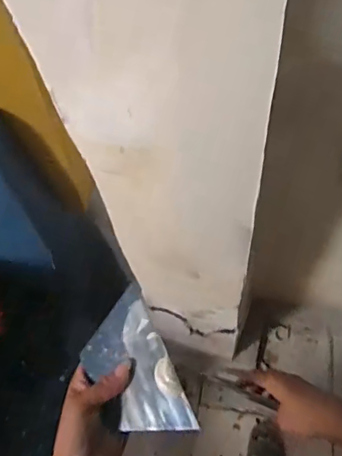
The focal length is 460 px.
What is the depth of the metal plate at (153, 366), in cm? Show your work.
Edges: (129, 283), (196, 432)
Physical size ≈ 16.1 cm
Size in the image = √((196 - 129)² + (432 - 283)²) = 163 px
Depth = focal length · physical size / size in the image = 460 · 16.1 / 163 = 45.4 cm
